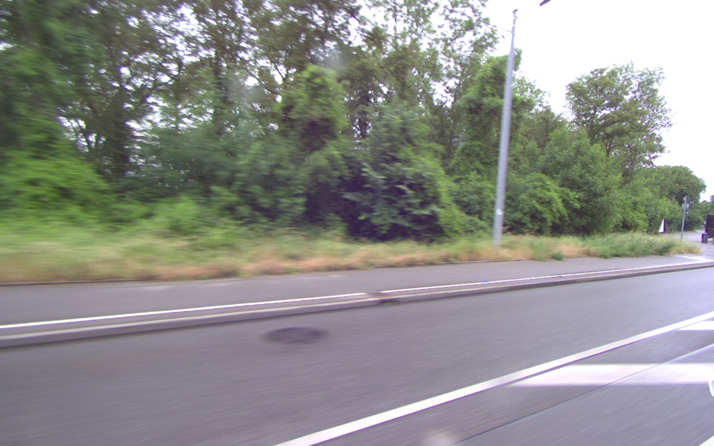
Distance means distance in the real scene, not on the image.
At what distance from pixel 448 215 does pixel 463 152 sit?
356 inches

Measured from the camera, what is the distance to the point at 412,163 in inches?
570

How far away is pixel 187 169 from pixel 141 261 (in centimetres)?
667

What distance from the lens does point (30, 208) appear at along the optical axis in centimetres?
1072

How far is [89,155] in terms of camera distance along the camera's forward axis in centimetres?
1683

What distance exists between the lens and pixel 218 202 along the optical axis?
1286cm

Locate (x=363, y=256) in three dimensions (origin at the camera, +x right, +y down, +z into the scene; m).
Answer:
(0.19, 0.92, 10.62)

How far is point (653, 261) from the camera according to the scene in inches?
601

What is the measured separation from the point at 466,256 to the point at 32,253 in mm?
11406

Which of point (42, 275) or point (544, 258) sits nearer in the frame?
point (42, 275)

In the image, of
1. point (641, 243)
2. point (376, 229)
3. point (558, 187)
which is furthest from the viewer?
point (558, 187)

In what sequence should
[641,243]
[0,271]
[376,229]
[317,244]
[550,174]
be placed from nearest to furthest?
[0,271]
[317,244]
[376,229]
[641,243]
[550,174]

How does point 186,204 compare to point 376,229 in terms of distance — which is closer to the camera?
point 186,204

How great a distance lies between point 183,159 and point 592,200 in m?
23.0

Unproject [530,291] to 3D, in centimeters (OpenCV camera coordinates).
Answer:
(410, 154, 886)

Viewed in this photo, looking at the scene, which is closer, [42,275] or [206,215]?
[42,275]

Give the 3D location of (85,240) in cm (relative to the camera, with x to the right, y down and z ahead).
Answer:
(-649, 40, 911)

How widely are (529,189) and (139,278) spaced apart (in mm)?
20314

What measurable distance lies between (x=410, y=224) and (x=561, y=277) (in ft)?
17.6

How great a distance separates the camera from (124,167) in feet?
59.5

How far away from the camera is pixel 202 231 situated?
36.9ft

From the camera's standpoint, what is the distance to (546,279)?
10135 mm

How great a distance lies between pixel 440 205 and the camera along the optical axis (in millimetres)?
14146
